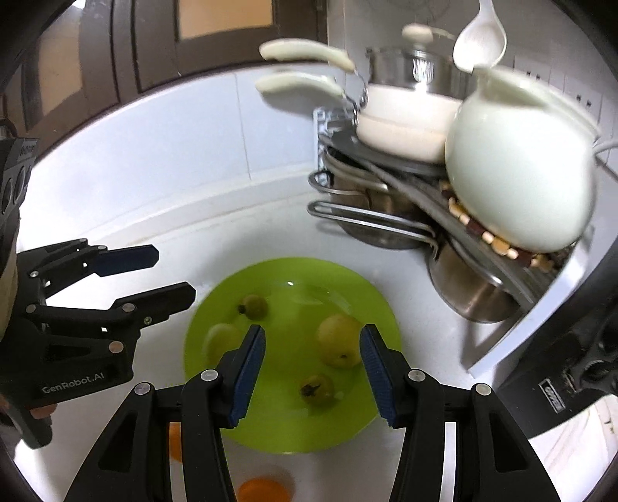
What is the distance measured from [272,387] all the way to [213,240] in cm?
25.3

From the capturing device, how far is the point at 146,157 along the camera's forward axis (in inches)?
11.50

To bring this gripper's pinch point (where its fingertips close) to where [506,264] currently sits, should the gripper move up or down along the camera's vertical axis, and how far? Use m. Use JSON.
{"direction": "up", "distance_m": 0.037}

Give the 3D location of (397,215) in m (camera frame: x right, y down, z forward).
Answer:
(0.105, -0.061, 0.277)

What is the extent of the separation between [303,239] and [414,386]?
302mm

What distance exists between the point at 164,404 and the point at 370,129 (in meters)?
0.312

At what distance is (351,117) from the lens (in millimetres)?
342

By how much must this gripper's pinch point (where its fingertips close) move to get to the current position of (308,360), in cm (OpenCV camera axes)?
(-0.5, 5.6, 9.0)

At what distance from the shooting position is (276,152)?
38.4 centimetres

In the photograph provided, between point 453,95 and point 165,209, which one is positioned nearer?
point 453,95

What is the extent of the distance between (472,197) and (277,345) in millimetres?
224

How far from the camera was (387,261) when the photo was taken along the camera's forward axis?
1.043 feet

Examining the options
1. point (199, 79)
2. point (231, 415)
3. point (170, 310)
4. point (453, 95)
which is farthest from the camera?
point (199, 79)

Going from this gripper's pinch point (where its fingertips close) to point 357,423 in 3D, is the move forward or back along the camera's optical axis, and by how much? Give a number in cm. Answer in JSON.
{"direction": "forward", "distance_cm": 3.3}

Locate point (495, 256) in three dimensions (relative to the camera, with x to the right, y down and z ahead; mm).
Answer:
(139, -7, 143)

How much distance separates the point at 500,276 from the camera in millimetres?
139

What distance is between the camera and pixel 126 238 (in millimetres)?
349

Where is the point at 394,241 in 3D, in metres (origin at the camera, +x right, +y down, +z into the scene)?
(0.113, -0.033, 0.317)

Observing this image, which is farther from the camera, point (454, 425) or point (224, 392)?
point (454, 425)

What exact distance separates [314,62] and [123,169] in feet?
1.241

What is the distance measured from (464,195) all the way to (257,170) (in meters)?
0.341

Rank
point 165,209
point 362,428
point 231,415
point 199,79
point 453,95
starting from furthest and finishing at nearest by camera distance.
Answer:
1. point 165,209
2. point 199,79
3. point 453,95
4. point 362,428
5. point 231,415

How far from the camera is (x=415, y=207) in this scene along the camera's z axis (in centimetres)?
27.3

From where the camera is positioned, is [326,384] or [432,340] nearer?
[326,384]

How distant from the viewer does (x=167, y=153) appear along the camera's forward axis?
1.003ft

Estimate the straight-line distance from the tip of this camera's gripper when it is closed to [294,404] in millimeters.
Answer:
106

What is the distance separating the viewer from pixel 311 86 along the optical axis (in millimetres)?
262
